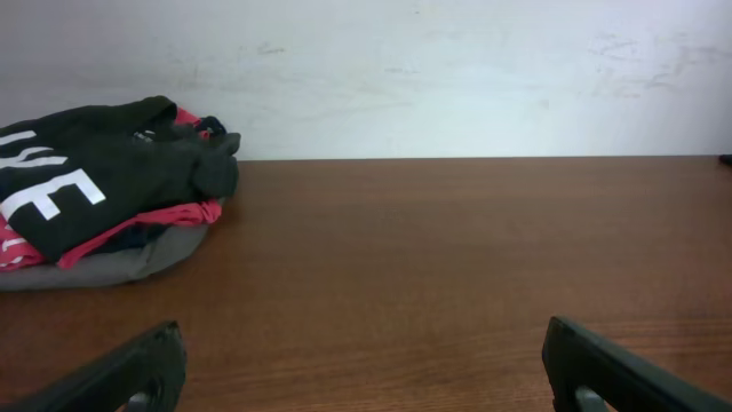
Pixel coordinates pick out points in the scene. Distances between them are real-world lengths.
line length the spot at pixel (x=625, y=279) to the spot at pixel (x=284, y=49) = 51.9 cm
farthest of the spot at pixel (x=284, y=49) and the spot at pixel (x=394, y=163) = The spot at pixel (x=394, y=163)
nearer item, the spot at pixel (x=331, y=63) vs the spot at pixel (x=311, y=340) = The spot at pixel (x=311, y=340)
